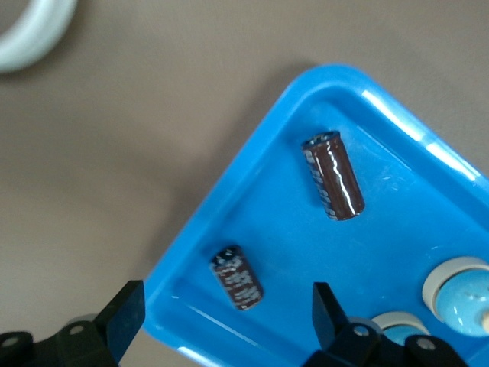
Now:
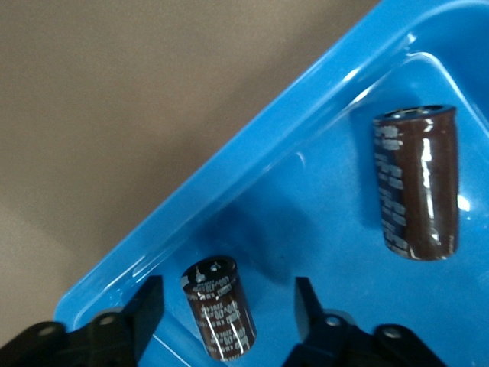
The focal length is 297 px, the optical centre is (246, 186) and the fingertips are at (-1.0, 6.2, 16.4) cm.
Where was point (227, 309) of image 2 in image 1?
[241, 275]
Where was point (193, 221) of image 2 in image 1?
[208, 228]
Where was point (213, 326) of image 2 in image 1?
[235, 288]
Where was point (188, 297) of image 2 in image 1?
[215, 273]
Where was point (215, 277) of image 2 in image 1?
[230, 258]
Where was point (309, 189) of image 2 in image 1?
[275, 192]
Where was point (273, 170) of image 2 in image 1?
[252, 185]
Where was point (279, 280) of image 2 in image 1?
[271, 253]
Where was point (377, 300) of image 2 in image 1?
[334, 251]
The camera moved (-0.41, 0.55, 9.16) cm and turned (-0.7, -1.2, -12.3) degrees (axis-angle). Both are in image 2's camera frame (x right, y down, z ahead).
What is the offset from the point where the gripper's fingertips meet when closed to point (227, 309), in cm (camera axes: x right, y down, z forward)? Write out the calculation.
In image 1: (241, 275)
Lens distortion: small
With the camera's turn undone = (241, 275) rotated by (0.7, 1.2, 12.3) degrees = (229, 269)
Parallax in y = 269 - 309 = -40 px
Pixels from centre = 269 - 186 = 83 px
Depth = (focal length × move down - pixels from centre × move ahead) / parallax = (297 × 0.55 - 83 × 9.16) / (-40) = (163.35 - 760.28) / (-40) = -596.93 / (-40) = 14.9 cm
Right of the camera = (x - centre x) × depth / focal length = (227 - 246) × 14.9 / 297 = -1.0 cm
Down from the camera = (y - centre y) × depth / focal length = (309 - 186) × 14.9 / 297 = 6.2 cm
Offset = (right, down, depth) - fingertips = (-1.0, 6.2, 14.9) - (-1.0, 6.2, 16.4) = (0.0, 0.0, -1.5) cm
Would closing now pinch that exact spot? yes
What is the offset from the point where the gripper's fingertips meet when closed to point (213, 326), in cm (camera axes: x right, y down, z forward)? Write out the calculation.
In image 1: (235, 288)
Lens distortion: small
With the camera's turn undone = (235, 288) rotated by (0.7, 1.2, 12.3) degrees = (220, 280)
Parallax in y = 280 - 326 = -46 px
Pixels from centre = 280 - 186 = 94 px
Depth = (focal length × move down - pixels from centre × move ahead) / parallax = (297 × 0.55 - 94 × 9.16) / (-46) = (163.35 - 861.04) / (-46) = -697.69 / (-46) = 15.2 cm
Right of the camera = (x - centre x) × depth / focal length = (213 - 246) × 15.2 / 297 = -1.7 cm
Down from the camera = (y - centre y) × depth / focal length = (326 - 186) × 15.2 / 297 = 7.2 cm
Offset = (right, down, depth) - fingertips = (-1.7, 7.2, 15.2) - (-1.0, 6.2, 16.4) = (-0.7, 1.0, -1.2) cm
Would closing now pinch that exact spot? yes
